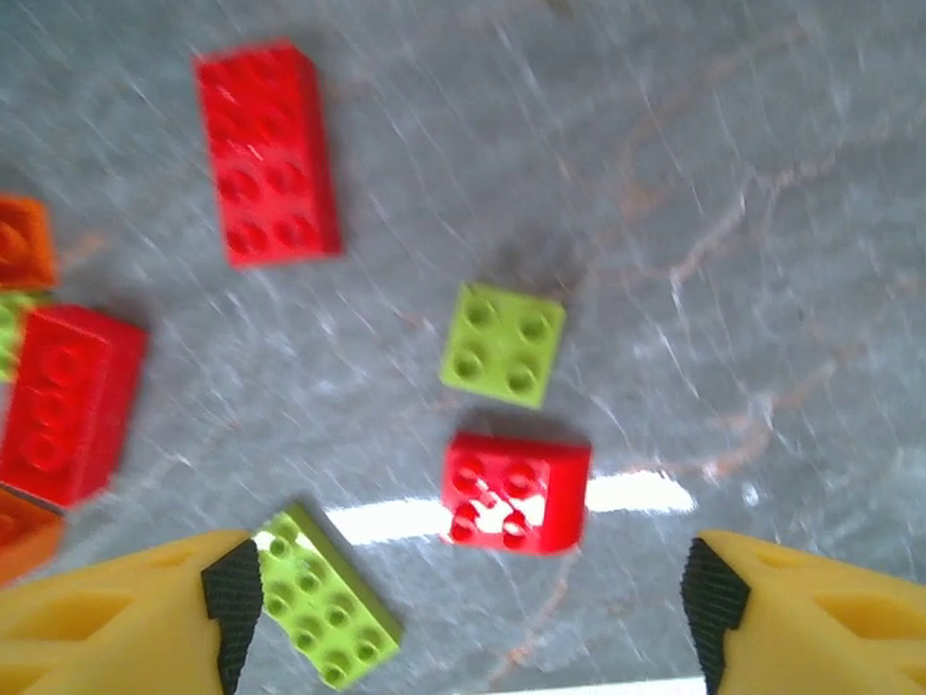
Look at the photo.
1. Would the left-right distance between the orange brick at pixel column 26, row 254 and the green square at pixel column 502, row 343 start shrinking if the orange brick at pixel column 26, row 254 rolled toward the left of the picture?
no
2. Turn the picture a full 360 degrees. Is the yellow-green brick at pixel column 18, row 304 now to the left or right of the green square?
left
